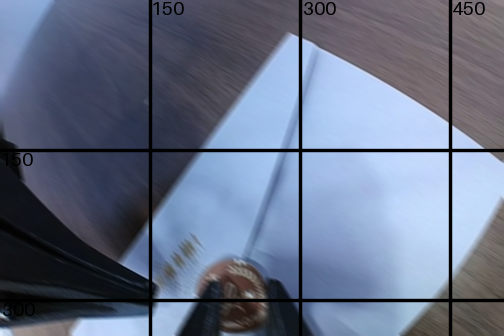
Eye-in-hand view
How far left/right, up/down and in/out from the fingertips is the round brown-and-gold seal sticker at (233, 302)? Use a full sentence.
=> My fingers reach the round brown-and-gold seal sticker at (233, 302) once I move 4 mm left, 3 mm down and 1 mm back.
